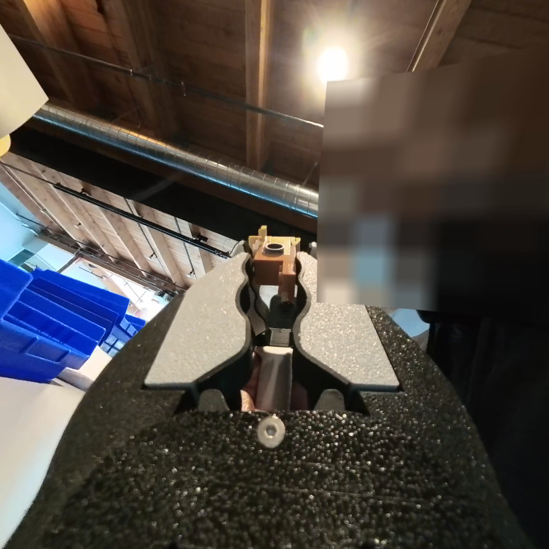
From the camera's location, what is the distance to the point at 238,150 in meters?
2.921

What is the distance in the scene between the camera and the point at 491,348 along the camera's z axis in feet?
0.637

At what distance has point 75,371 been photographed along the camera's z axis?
1.411ft

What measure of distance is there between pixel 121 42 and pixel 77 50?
2.334ft

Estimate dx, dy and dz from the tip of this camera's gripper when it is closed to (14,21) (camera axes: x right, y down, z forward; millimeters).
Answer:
(-2988, -2902, 2504)

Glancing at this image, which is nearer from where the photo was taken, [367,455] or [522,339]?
[367,455]

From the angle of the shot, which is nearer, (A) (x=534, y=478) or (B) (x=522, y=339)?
(A) (x=534, y=478)

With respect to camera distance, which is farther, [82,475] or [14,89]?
[14,89]

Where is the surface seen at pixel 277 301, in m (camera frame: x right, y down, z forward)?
(0.004, 0.032, 0.274)

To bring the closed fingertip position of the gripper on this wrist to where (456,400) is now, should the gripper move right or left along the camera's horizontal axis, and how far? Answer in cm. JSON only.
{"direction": "right", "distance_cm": 4.7}

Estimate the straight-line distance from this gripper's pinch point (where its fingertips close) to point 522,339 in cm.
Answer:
20.5

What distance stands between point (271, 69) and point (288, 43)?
0.237 metres

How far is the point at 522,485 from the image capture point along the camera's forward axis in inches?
5.33

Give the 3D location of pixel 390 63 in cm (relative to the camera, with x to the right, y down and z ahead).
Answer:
(89.4, -163.1, 178.1)

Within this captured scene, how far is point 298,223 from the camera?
2696mm

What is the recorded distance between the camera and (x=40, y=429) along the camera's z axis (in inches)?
7.55

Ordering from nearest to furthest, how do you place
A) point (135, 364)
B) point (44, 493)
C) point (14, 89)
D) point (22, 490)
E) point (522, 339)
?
1. point (44, 493)
2. point (135, 364)
3. point (22, 490)
4. point (522, 339)
5. point (14, 89)

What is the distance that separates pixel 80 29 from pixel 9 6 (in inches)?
30.68

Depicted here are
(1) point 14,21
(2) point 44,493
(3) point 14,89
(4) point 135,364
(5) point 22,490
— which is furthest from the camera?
(1) point 14,21

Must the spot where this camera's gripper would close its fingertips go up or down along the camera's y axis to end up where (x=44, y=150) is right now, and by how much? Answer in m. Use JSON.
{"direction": "up", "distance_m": 1.701}

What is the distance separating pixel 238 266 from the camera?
0.365ft

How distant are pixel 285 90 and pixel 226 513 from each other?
2.831 metres

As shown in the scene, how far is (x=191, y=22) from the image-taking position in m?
2.127

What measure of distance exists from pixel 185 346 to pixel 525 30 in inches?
101.47

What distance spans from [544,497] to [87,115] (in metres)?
3.848

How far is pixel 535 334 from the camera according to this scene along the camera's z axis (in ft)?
0.568

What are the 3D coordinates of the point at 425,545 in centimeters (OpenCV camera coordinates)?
(2.4, 4.3, 3.6)
